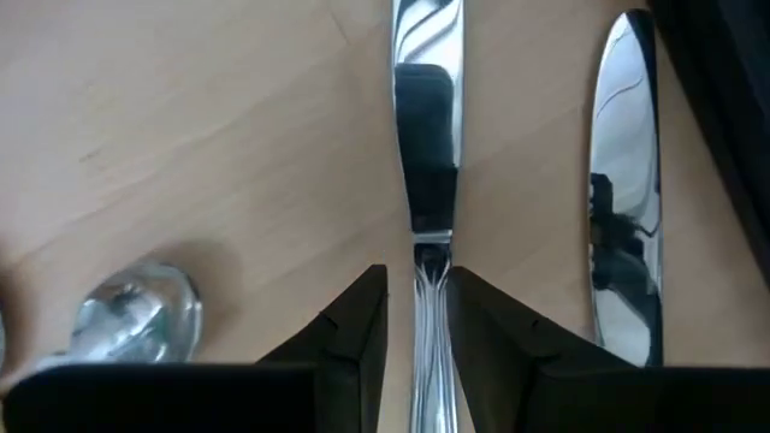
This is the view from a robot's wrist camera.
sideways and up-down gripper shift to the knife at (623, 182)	64 mm right and 24 mm up
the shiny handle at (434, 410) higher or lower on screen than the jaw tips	lower
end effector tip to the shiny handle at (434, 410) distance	55 mm
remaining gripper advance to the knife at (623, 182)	20 mm
